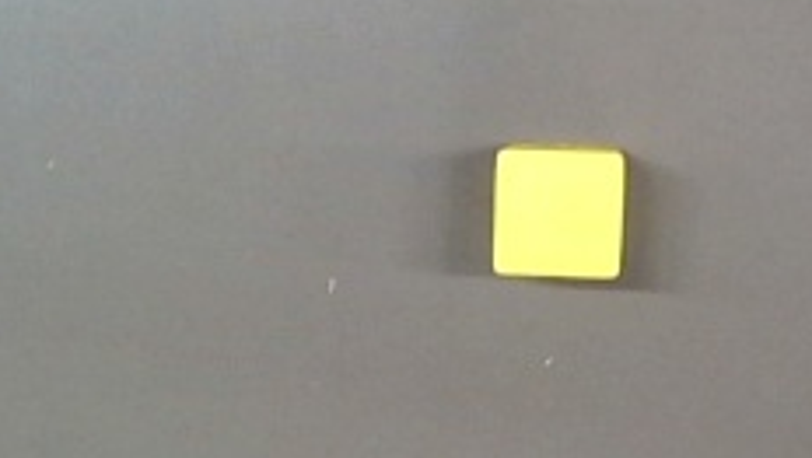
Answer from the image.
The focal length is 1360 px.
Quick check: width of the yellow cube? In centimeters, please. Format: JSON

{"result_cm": 4.9}

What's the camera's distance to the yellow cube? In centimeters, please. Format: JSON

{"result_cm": 52.6}

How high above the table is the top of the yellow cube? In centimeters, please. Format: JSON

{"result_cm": 4.7}

